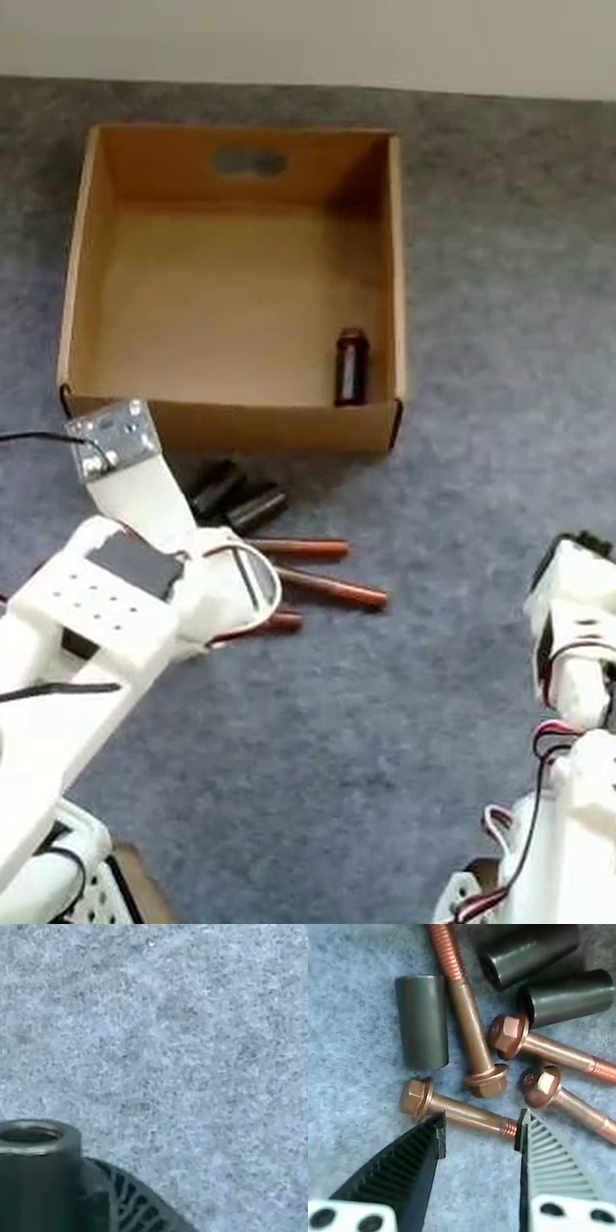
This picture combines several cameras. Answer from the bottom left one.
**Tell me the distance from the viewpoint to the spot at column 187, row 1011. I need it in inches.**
It's roughly 7 in from the lens.

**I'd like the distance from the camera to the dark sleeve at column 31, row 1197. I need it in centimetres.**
That's 11 cm.

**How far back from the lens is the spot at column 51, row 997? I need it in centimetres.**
About 18 cm.

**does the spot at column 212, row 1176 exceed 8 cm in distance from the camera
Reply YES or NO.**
YES

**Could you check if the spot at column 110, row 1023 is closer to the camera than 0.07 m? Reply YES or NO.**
NO

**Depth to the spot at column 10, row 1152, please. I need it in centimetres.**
Close to 11 cm.

